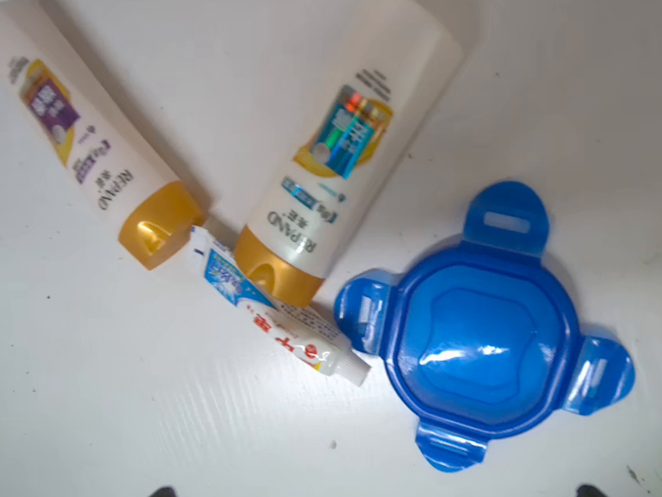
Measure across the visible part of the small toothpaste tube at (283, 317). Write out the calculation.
Real size ≈ 10.1 cm
Opposite edges: (200, 253), (364, 379)
Size in the image = √((364 − 200)² + (379 − 253)²) = 207 px
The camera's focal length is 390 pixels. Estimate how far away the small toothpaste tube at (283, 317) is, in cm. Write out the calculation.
Depth = focal length × real size / size in the image = 390 × 10.1 / 207 = 19.0 cm
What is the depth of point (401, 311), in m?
0.180
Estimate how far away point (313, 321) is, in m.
0.187
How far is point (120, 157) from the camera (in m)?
0.179
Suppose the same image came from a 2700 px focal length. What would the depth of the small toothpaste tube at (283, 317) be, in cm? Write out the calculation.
Depth = focal length × real size / size in the image = 2700 × 10.1 / 207 = 131.7 cm
